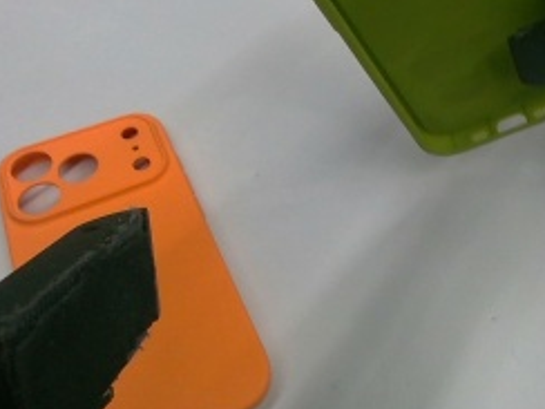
(1) Say the depth of pixel column 409, row 94. Roughly is fine.
Solution: Looks like 184 mm.
(2) Give a pixel on a green case, and its distance along the optical axis in millimeters.
Solution: column 445, row 16, 156 mm
(3) Is the orange soft rubbery phone case seen at column 199, row 322 nearer than 90 mm to the camera or not? (Y/N)
Solution: N
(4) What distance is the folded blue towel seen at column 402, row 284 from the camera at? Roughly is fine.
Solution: I don't see a folded blue towel.
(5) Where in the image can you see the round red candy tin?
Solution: This image doesn't seem to have a round red candy tin in it.
